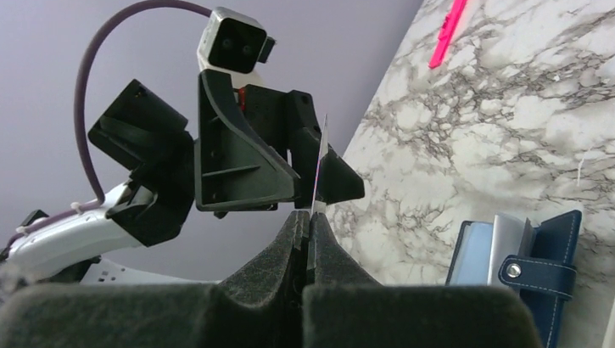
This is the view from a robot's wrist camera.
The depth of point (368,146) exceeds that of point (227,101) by 455 mm.
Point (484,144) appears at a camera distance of 420 mm.
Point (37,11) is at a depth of 669 mm.
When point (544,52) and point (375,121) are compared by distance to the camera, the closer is point (544,52).
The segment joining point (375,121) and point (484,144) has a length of 333 mm.
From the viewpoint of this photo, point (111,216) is 385 mm away.
